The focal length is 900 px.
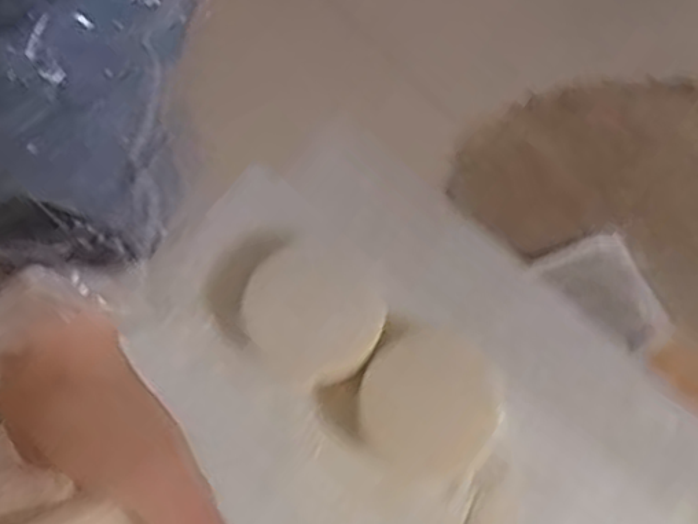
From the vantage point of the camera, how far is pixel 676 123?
4.235ft

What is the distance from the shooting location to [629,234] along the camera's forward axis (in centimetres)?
122.6

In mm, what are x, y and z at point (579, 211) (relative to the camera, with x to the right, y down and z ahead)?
(323, -71, 1246)

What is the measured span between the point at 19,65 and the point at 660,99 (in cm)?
117.4

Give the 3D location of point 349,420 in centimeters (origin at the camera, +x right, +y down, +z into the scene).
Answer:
(0.0, 7.7, 43.8)

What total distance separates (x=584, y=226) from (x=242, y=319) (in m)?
0.881

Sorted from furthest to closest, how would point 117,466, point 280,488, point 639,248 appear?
1. point 639,248
2. point 280,488
3. point 117,466

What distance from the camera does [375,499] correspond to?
43.0cm

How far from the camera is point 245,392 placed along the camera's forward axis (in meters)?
0.440

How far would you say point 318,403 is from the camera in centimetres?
43.9

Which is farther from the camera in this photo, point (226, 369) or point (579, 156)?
point (579, 156)

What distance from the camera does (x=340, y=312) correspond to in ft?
1.462

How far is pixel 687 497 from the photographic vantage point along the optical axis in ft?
1.379

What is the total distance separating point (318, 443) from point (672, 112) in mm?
1039

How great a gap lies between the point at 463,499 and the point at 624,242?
0.859m

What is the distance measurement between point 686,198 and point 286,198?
0.946 metres

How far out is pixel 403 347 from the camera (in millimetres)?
441

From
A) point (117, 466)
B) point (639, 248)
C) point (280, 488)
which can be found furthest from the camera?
point (639, 248)

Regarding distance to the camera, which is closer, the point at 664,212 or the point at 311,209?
the point at 311,209

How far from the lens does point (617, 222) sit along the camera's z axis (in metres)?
1.239

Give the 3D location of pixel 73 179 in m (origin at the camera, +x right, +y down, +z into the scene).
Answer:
(-0.095, -0.029, 0.312)

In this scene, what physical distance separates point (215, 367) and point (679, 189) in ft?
3.244
